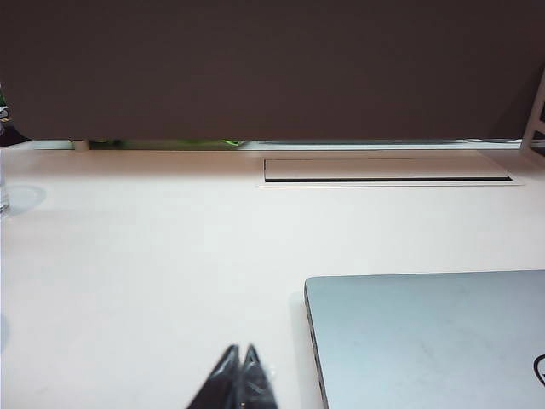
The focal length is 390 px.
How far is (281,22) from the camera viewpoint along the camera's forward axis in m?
0.58

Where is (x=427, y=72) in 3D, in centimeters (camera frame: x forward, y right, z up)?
(62.2, 23.7, 21.2)

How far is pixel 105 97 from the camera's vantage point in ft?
2.05

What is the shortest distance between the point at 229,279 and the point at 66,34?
0.47 m

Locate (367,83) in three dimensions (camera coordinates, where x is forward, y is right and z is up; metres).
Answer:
(0.628, 0.142, 0.198)

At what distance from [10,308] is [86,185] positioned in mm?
246

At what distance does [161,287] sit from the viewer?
35.7cm

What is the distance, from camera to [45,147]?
2.200 ft

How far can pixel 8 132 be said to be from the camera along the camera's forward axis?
0.66m

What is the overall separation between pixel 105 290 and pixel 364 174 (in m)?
0.40

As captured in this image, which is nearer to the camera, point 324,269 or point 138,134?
point 324,269

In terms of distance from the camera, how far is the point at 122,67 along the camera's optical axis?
1.972 ft

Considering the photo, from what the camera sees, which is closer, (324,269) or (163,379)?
(163,379)

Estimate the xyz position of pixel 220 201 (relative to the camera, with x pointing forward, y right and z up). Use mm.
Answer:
(509, -79, 5)

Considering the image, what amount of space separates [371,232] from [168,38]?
0.41 meters

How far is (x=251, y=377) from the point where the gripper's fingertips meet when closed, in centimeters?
1.0

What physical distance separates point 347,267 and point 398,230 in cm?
10.0

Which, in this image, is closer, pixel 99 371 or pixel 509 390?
pixel 509 390

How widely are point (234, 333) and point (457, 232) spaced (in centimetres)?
29.0

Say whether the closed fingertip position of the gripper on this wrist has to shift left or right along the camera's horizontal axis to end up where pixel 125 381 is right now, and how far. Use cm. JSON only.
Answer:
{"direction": "left", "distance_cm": 9.8}

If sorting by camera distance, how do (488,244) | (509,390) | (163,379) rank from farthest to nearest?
(488,244)
(163,379)
(509,390)

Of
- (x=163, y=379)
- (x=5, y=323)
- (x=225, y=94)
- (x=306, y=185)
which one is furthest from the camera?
(x=225, y=94)

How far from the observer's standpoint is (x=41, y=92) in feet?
2.02

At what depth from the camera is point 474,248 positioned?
42.2 centimetres

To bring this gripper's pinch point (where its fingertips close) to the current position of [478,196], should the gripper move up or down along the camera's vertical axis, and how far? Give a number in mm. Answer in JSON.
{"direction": "up", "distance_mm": 50}

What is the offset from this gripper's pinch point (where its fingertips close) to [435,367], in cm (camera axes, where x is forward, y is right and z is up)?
(16.3, 11.3, -7.0)

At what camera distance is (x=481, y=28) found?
589 millimetres
